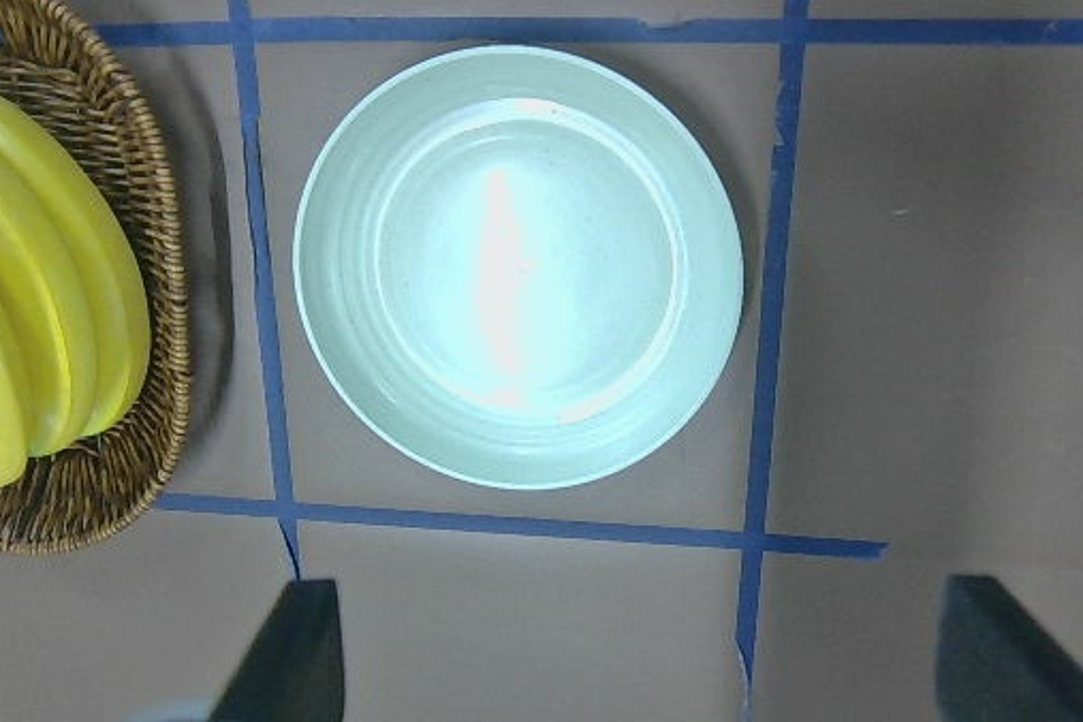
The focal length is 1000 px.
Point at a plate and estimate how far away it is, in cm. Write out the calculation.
Pixel: (518, 265)
Edge pixels: (314, 165), (720, 369)
Apparent size = sqrt((720 - 314)**2 + (369 - 165)**2) = 454 px
Physical size ~ 19.6 cm
Depth = focal length * physical size / apparent size = 1000 * 19.6 / 454 = 43.2 cm
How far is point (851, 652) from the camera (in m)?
0.497
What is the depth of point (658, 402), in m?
0.449
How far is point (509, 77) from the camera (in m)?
0.412
